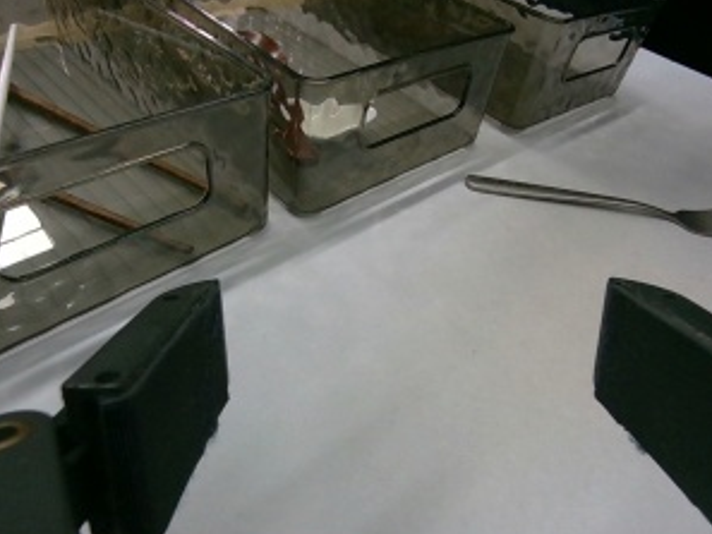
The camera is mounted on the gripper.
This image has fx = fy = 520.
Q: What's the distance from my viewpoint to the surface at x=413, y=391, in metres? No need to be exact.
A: Somewhere near 0.21 metres.
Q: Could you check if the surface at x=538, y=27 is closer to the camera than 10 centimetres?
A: no
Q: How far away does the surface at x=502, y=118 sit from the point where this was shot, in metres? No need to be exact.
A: That's 0.36 metres.
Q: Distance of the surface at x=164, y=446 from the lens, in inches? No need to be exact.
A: Depth: 3 inches.
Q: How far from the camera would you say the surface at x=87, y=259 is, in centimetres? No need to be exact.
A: The camera is 20 centimetres from the surface at x=87, y=259.
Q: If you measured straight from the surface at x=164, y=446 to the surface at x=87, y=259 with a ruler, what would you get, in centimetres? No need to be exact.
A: Close to 15 centimetres.
